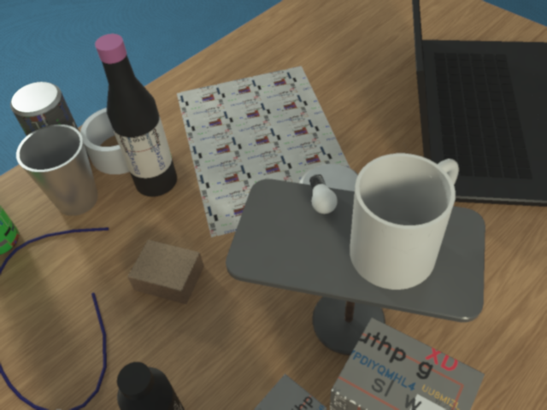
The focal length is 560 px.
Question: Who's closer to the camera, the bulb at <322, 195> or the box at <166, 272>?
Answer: The bulb.

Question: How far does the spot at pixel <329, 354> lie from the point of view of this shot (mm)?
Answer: About 617 millimetres.

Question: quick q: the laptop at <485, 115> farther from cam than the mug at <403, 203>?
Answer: Yes.

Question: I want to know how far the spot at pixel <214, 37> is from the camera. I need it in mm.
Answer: About 2347 millimetres.

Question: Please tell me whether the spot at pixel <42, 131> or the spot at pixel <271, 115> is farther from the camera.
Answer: The spot at pixel <271, 115>.

